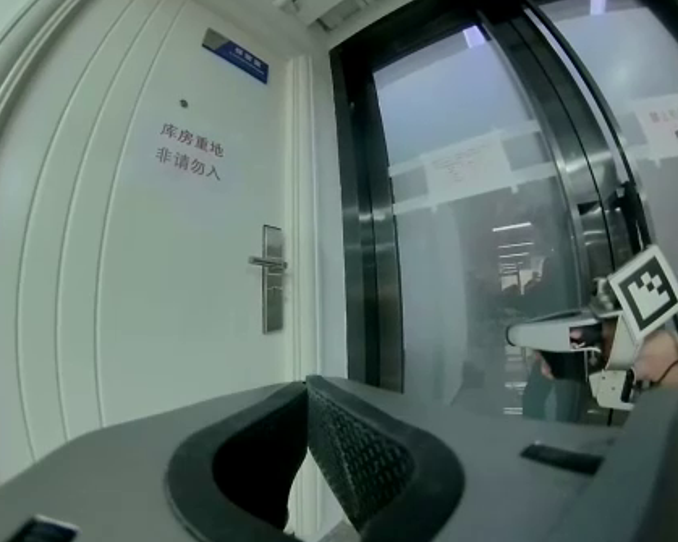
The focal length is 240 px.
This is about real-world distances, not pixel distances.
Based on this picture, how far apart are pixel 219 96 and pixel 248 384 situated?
89.9 cm

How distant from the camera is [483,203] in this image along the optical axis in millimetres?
863

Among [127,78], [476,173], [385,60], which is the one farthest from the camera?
[385,60]

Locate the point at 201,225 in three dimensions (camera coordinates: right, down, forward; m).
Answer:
(-0.352, -0.117, 0.560)

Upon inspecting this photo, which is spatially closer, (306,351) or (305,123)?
(306,351)

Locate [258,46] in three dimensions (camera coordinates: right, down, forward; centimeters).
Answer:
(-31.5, -95.8, 76.4)

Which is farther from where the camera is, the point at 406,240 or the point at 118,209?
the point at 406,240

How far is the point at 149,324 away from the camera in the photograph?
1.421ft

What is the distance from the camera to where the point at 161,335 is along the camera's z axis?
45.1 centimetres

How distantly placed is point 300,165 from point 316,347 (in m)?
0.650

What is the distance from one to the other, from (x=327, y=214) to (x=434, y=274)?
1.607 ft

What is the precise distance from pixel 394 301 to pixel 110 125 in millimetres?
1104

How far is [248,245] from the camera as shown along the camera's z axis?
0.679 meters

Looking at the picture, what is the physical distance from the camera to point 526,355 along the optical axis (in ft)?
2.435

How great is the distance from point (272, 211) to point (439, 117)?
2.820 ft

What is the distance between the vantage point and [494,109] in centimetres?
82.9

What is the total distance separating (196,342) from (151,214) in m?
0.326

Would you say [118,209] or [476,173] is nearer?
[118,209]

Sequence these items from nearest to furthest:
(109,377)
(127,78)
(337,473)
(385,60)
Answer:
(337,473), (109,377), (127,78), (385,60)

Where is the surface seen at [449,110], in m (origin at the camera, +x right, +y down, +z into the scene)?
(0.508, -0.704, 0.936)

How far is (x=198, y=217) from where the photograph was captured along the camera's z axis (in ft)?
1.815

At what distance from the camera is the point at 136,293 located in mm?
417

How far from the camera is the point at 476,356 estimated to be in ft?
2.751
